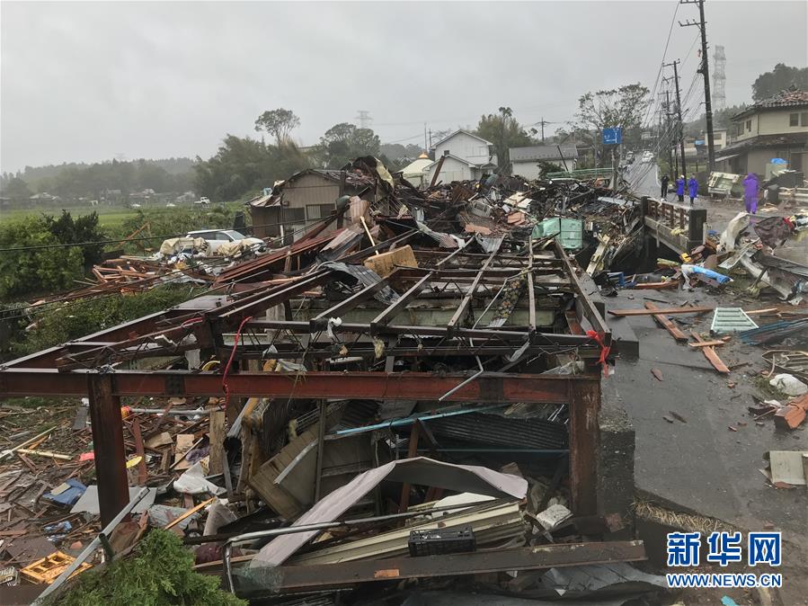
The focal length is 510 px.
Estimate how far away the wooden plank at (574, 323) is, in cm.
651.6
